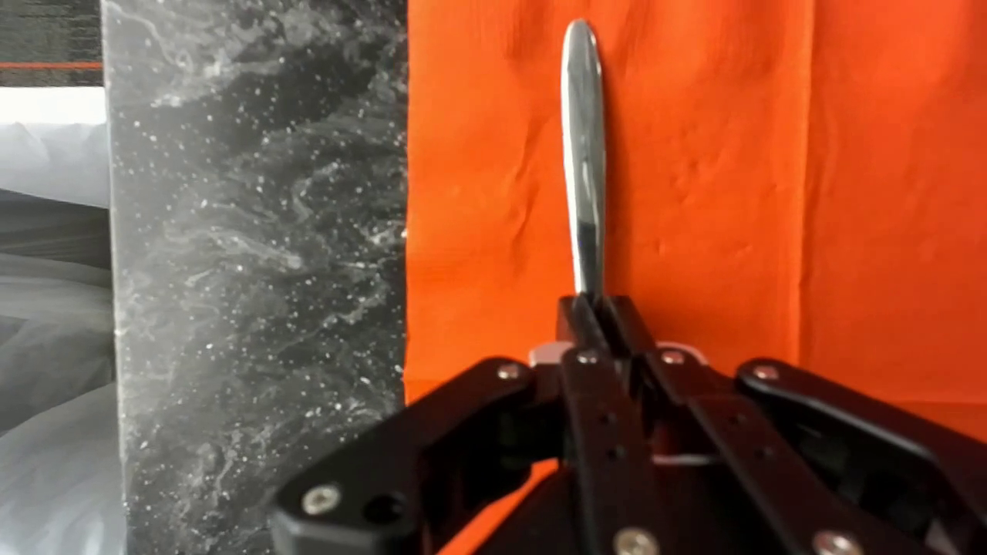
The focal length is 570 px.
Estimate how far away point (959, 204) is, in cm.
17.3
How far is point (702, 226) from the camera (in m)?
0.17
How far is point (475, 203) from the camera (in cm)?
17.8
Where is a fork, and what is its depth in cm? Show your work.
Position in the image: (584, 146)
Opposite edges: (564, 159), (606, 157)
Span in the image = sqrt((606 - 564)^2 + (159 - 157)^2) = 42 px
Physical span ≈ 1.3 cm
Depth = focal length * physical span / span in the image = 570 * 1.3 / 42 = 17.6 cm
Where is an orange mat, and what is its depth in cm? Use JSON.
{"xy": [709, 192], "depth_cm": 17.4}
